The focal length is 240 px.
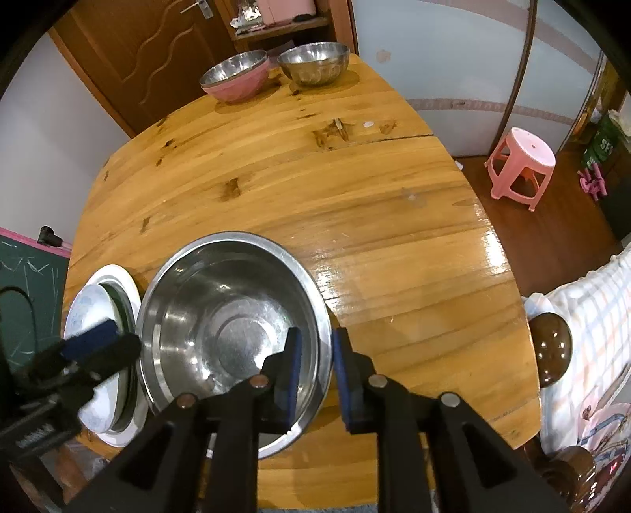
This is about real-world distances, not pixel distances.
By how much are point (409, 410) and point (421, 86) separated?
96.6 cm

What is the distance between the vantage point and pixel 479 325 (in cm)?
15.1

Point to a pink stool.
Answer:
(521, 166)

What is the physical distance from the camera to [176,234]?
23.5 cm

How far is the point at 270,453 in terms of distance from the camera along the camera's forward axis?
103 mm

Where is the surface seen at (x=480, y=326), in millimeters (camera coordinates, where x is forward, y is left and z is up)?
(150, -126, -42)

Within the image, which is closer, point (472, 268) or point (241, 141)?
point (472, 268)

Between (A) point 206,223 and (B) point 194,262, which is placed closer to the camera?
(B) point 194,262

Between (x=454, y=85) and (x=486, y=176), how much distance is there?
523 mm

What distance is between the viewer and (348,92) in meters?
0.274

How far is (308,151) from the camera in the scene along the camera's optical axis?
0.781 ft

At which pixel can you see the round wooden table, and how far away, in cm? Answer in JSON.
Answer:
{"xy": [355, 205], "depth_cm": 20.4}

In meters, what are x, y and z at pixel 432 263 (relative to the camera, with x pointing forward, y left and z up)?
(0.174, -0.091, 0.007)

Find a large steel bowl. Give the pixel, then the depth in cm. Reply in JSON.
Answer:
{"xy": [221, 316], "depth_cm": 18.5}

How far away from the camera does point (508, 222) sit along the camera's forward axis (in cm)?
83.1

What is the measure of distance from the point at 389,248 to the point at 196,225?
0.193m

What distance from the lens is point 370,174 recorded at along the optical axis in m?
0.213

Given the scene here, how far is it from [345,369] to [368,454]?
109 millimetres

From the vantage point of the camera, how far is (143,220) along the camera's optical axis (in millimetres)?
260

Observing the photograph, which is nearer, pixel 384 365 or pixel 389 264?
pixel 384 365

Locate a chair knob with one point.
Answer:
(550, 347)
